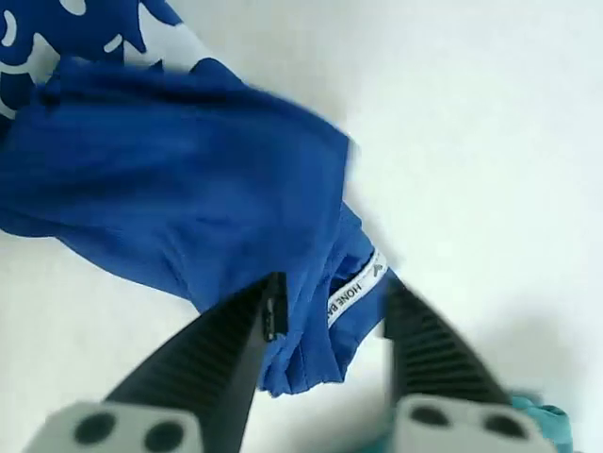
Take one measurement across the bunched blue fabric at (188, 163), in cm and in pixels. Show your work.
Real size ≈ 9.7 cm
Edge pixels: (119, 276), (240, 79)
Size in pixels = √((240 - 119)² + (276 - 79)²) = 231 px
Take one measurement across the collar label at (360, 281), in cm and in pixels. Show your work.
Real size ≈ 3.8 cm
Edge pixels: (328, 317), (384, 257)
Size in pixels = √((384 - 328)² + (317 - 257)²) = 82 px
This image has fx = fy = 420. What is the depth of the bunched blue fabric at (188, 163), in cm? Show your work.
Distance = focal length · real size / size in pixels = 420 · 9.7 / 231 = 17.6 cm
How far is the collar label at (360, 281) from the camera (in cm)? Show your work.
Distance = focal length · real size / size in pixels = 420 · 3.8 / 82 = 19.5 cm
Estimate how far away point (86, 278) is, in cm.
19.5
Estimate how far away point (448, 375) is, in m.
0.089
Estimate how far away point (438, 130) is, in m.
0.188
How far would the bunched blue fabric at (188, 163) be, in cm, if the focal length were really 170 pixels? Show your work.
Distance = focal length · real size / size in pixels = 170 · 9.7 / 231 = 7.1 cm
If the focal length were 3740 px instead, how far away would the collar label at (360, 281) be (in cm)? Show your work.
Distance = focal length · real size / size in pixels = 3740 · 3.8 / 82 = 173.3 cm
